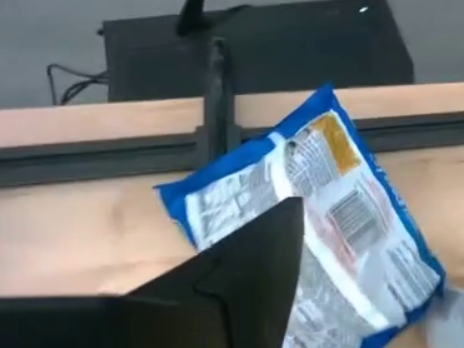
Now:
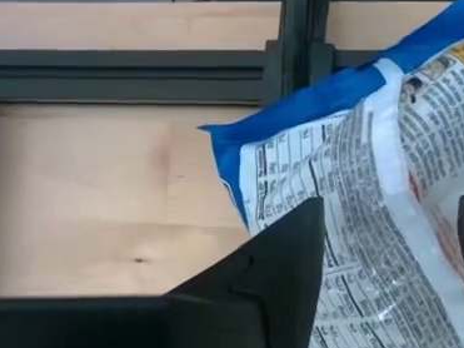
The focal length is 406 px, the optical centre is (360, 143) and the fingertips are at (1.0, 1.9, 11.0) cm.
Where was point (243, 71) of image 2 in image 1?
[179, 147]
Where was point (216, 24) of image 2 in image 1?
[155, 117]
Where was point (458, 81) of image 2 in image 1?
[315, 141]
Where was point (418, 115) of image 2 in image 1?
[295, 162]
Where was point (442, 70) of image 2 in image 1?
[306, 135]
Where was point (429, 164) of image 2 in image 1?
[304, 188]
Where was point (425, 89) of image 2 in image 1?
[298, 147]
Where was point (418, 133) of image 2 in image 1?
[296, 171]
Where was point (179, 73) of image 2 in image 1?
[132, 153]
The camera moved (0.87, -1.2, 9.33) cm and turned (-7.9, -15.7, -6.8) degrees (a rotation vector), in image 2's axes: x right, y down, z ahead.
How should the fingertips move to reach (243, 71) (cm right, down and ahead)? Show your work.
Match in image 1: (179, 147)
Lens distortion: small
With the camera's turn undone = (179, 147) rotated by (7.9, 15.7, 6.8) degrees = (303, 79)
Parallax in x = 303 − 243 = 60 px
Pixels from centre = 303 − 360 = -57 px
Depth = (focal length × move right − pixels from centre × move ahead) / parallax = (406 × 0.87 − (-57) × 9.33) / 60 = (353.22 − (-531.81)) / 60 = 885.03 / 60 = 14.8 cm
Right of the camera = (x − centre x) × depth / focal length = (243 − 360) × 14.8 / 406 = -4.3 cm
Down from the camera = (y − centre y) × depth / focal length = (71 − 143) × 14.8 / 406 = -2.6 cm
Offset = (right, down, depth) − fingertips = (-4.3, -2.6, 14.8) − (1.0, 1.9, 11.0) = (-5.3, -4.5, 3.8) cm
Between the fingers? no
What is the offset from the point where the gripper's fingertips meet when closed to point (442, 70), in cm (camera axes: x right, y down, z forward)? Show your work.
Match in image 1: (306, 135)
Lens distortion: small
With the camera's turn undone = (306, 135) rotated by (7.9, 15.7, 6.8) degrees = (423, 78)
Parallax in x = 423 − 442 = -19 px
Pixels from centre = 423 − 360 = 63 px
Depth = (focal length × move right − pixels from centre × move ahead) / parallax = (406 × 0.87 − 63 × 9.33) / (-19) = (353.22 − 587.79) / (-19) = -234.57 / (-19) = 12.3 cm
Right of the camera = (x − centre x) × depth / focal length = (442 − 360) × 12.3 / 406 = 2.5 cm
Down from the camera = (y − centre y) × depth / focal length = (70 − 143) × 12.3 / 406 = -2.2 cm
Offset = (right, down, depth) − fingertips = (2.5, -2.2, 12.3) − (1.0, 1.9, 11.0) = (1.5, -4.1, 1.3) cm
Between the fingers? no
